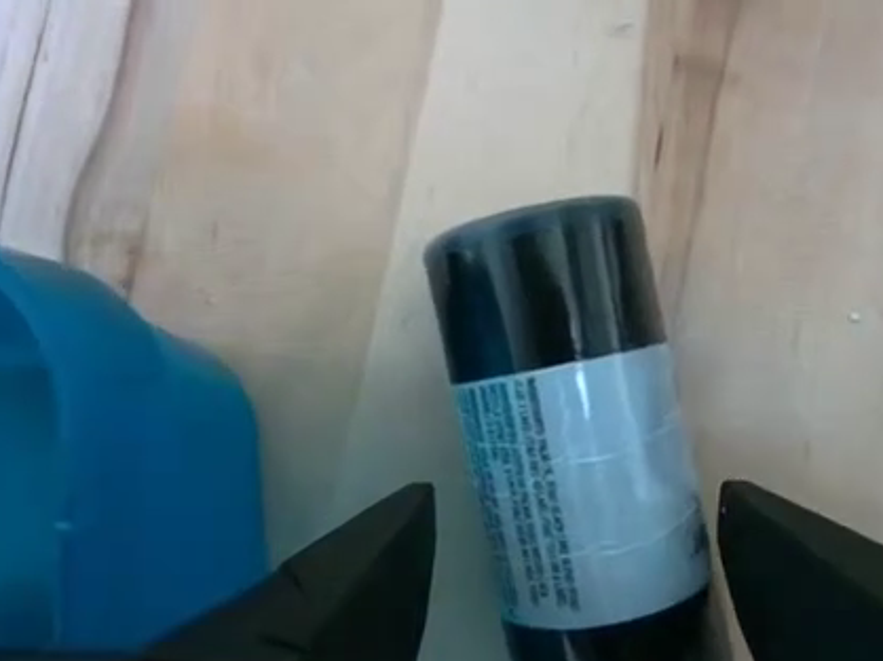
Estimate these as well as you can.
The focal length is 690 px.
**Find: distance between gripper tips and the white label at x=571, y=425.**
Roughly 2.7 cm

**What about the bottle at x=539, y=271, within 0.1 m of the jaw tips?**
Yes

